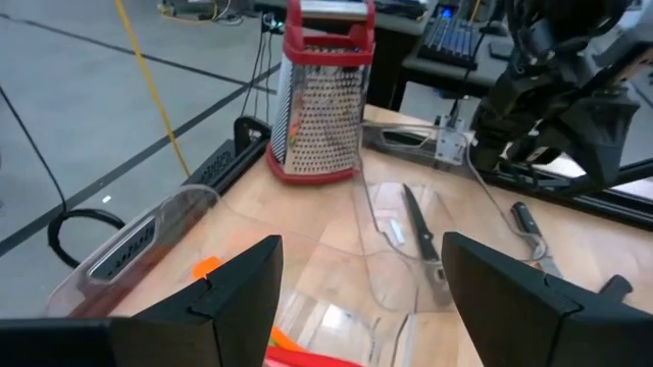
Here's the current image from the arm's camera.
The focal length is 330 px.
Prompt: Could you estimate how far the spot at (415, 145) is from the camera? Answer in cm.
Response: 62.6cm.

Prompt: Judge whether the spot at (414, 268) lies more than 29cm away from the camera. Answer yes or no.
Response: Yes.

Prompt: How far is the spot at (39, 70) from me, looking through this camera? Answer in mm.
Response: 2676mm.

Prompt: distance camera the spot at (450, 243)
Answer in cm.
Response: 10.0cm.

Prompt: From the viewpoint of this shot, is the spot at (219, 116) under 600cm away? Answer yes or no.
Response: Yes.

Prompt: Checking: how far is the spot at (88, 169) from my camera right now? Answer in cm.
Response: 182.3cm.

